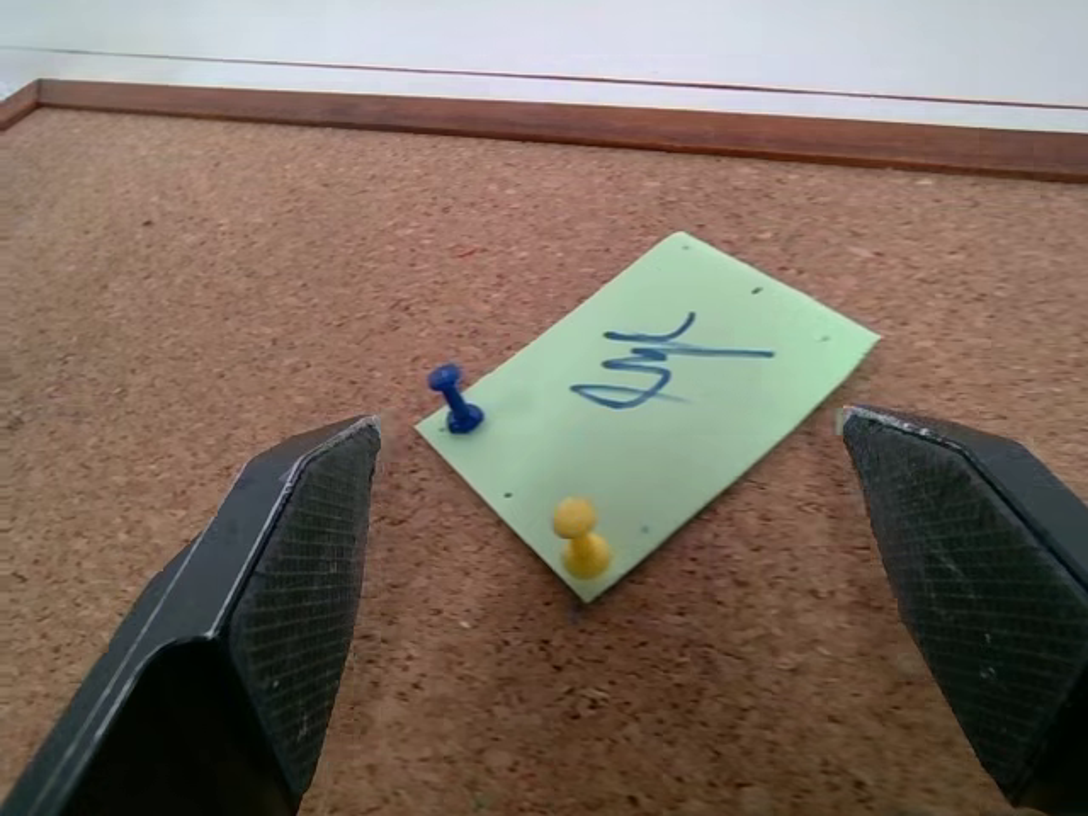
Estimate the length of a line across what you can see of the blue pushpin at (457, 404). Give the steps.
Real size ≈ 1.4 cm
Endpoints: (439, 367), (471, 431)
Apparent size = √((471 - 439)² + (431 - 367)²) = 72 px
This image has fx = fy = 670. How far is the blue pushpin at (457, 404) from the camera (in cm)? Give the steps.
Depth = focal length · real size / apparent size = 670 · 1.4 / 72 = 13.0 cm
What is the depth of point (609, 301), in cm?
14.9
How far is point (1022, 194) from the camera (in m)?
0.15
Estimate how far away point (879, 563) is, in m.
0.10
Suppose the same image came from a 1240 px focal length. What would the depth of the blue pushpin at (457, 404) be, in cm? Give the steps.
Depth = focal length · real size / apparent size = 1240 · 1.4 / 72 = 24.1 cm
